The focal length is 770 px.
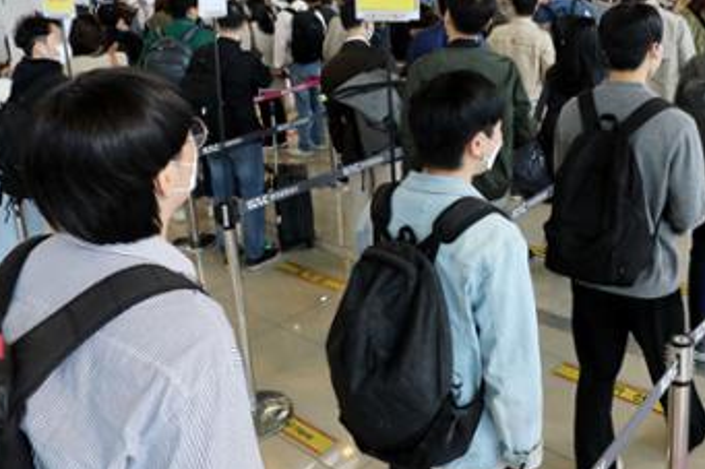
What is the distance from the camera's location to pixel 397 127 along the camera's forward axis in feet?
14.1

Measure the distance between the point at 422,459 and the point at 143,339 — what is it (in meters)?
0.91

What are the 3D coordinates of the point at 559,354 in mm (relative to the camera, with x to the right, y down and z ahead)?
(1060, 610, 3886)

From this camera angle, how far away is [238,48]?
4895 mm

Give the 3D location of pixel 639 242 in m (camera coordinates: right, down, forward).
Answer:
(0.92, 0.03, 2.37)

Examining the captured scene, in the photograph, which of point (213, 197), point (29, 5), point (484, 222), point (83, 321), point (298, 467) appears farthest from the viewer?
point (29, 5)

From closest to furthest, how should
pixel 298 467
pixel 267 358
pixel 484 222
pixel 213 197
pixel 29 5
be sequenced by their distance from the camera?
pixel 484 222 → pixel 298 467 → pixel 267 358 → pixel 213 197 → pixel 29 5

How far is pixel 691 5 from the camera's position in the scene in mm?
5281

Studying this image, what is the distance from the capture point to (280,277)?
513 centimetres

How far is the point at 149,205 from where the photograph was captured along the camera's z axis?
1.16 metres

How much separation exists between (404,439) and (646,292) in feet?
3.85

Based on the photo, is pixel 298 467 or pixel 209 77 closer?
pixel 298 467

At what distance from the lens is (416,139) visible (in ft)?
5.72

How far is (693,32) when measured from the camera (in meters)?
5.37

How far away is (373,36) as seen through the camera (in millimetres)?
6495

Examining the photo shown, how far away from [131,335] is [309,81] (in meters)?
6.51

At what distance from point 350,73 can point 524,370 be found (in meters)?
3.23

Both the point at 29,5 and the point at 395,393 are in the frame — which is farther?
the point at 29,5

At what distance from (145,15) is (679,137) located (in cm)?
916

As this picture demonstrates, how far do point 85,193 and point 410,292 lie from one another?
718 millimetres

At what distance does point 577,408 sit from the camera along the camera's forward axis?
9.09 feet

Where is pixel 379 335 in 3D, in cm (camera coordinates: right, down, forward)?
(6, 21, 165)
